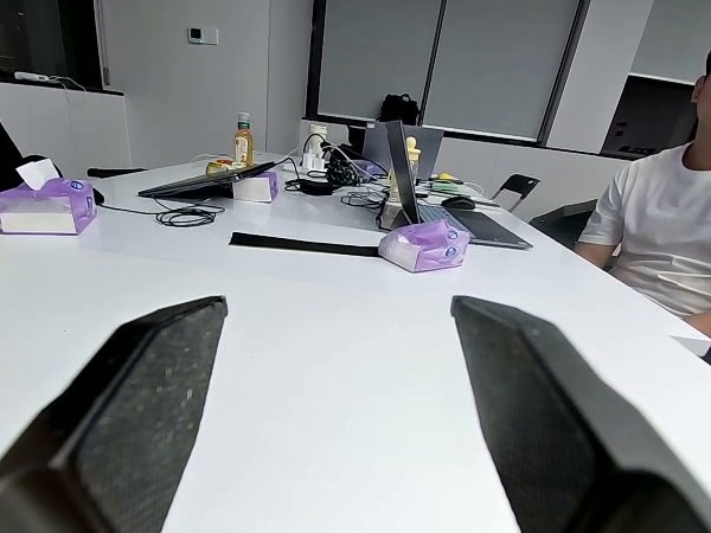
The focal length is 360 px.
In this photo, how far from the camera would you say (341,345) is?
36.5 cm

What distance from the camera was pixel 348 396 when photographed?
11.66 inches

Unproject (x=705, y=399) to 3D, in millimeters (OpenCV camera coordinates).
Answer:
(353, 134, 358)

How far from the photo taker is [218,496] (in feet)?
0.664

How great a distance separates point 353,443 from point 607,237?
1.066 metres

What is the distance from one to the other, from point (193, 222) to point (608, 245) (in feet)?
3.517

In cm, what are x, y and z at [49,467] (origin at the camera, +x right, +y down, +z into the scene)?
(-4.1, 2.7, 4.6)

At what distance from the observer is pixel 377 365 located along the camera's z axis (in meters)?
0.340

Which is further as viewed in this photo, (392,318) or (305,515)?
(392,318)

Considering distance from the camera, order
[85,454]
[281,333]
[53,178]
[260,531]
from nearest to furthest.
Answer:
[85,454], [260,531], [281,333], [53,178]

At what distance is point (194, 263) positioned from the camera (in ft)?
1.655

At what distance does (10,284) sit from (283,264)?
1.036 feet

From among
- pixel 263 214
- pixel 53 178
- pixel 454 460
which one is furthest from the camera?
pixel 263 214

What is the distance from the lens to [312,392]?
0.295 meters

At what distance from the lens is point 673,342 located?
0.469 metres

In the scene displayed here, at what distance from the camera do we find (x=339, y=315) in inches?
16.63

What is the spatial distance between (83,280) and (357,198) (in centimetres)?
79.5

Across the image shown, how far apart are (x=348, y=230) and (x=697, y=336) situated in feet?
1.919

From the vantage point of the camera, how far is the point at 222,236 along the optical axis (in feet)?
2.062

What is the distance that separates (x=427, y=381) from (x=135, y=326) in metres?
0.294

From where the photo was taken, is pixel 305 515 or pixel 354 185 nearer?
pixel 305 515

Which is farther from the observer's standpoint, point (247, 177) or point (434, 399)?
point (247, 177)

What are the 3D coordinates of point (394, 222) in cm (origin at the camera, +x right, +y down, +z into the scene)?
(9.3, -10.8, 88.5)
